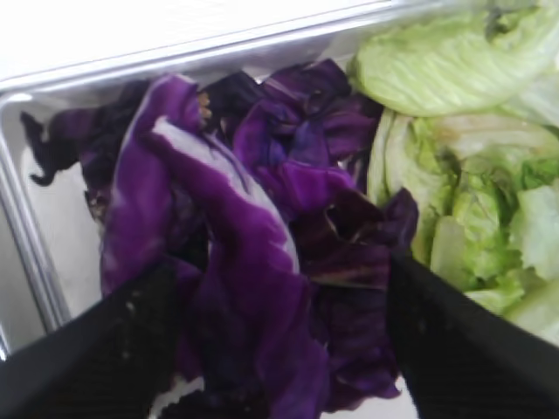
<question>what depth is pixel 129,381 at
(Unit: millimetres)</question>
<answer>I'd say 86 millimetres.</answer>
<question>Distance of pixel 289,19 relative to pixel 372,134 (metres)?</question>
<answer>0.051 metres</answer>
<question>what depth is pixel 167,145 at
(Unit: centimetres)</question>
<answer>The depth is 11.3 centimetres.</answer>
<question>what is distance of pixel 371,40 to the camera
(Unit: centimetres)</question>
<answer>It's 13.3 centimetres away.</answer>
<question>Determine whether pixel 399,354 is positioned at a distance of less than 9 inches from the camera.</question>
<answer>Yes</answer>
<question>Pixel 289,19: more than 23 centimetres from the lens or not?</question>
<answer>No</answer>
